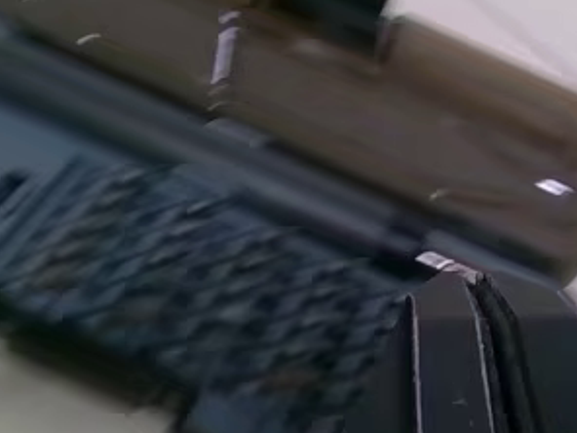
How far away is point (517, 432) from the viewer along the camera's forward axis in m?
0.063

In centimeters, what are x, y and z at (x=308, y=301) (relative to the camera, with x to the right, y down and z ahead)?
(0.5, 1.9, 17.1)

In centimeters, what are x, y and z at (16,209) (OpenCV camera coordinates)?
(-5.8, -0.1, 17.2)

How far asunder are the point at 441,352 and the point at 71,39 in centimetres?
18.8

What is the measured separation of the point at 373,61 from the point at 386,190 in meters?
0.066

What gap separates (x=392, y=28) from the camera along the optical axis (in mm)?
264

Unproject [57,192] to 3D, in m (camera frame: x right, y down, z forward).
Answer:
(-0.051, -0.005, 0.178)

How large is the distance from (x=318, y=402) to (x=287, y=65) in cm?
12.3

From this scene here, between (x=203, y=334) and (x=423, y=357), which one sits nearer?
(x=423, y=357)

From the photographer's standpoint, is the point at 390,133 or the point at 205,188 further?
the point at 390,133

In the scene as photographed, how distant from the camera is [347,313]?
0.172m

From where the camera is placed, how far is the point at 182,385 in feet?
0.504

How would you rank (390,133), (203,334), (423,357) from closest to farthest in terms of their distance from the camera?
(423,357)
(203,334)
(390,133)

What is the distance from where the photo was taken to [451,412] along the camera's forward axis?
0.210 ft

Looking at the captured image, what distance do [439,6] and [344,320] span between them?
6.93 inches

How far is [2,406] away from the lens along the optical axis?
157 millimetres

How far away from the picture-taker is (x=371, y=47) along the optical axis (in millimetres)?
260

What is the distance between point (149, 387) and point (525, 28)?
0.739 feet

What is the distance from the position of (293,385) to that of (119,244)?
49 millimetres

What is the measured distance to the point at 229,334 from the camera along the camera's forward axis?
0.161 meters

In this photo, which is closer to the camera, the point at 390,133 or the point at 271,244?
the point at 271,244

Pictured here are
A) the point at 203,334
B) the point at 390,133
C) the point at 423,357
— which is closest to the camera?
the point at 423,357

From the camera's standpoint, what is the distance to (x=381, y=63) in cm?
25.7
